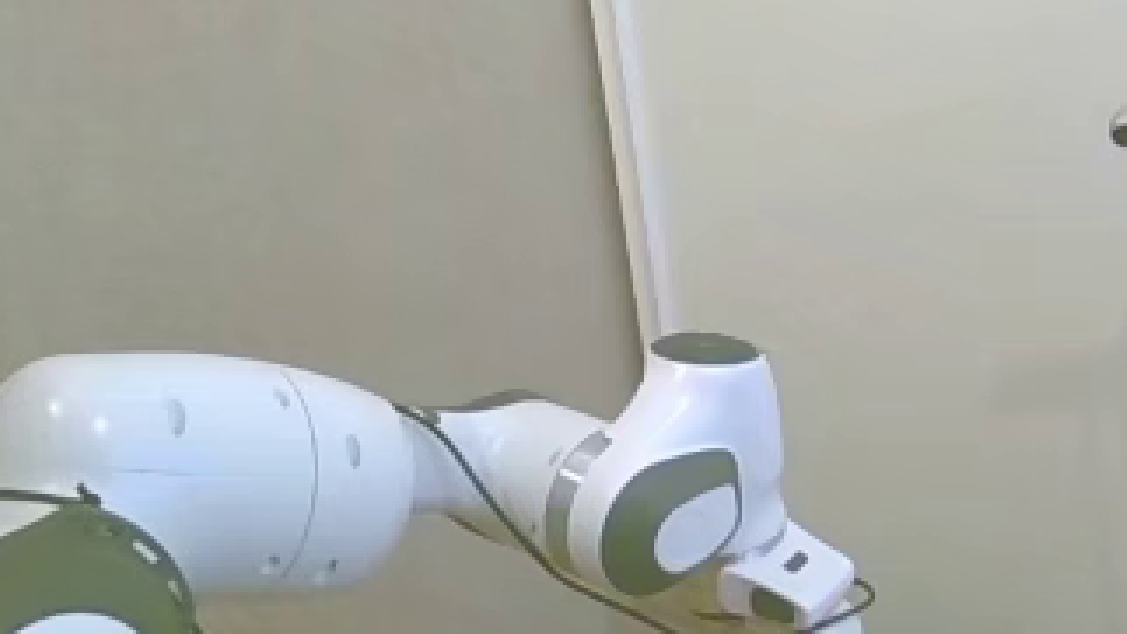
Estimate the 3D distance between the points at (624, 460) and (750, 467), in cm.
9.7
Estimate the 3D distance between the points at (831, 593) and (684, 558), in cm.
12.2
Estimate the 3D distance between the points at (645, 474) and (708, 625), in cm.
19.8
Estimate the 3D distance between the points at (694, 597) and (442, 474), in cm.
18.9
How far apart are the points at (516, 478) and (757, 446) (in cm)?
14.9
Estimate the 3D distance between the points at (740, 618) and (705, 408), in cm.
16.8
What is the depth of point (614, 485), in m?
0.784
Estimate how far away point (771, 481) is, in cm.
87.8
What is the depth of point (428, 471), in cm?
79.8
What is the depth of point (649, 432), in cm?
80.4
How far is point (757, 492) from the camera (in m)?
0.871
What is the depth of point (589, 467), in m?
0.797
